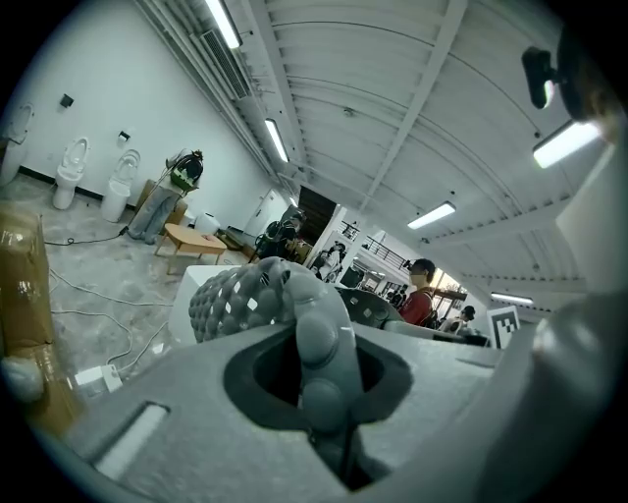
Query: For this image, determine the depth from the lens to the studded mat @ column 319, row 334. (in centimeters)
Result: 7.3 cm or so.
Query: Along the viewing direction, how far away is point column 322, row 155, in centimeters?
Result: Roughly 264.2 cm from the viewpoint.
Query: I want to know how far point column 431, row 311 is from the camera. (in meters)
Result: Point column 431, row 311 sits about 0.901 m away.
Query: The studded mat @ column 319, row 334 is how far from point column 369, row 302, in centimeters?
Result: Best guess: 14.7 cm.
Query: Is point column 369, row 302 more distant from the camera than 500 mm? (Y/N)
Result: N
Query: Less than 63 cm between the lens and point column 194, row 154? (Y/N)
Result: N
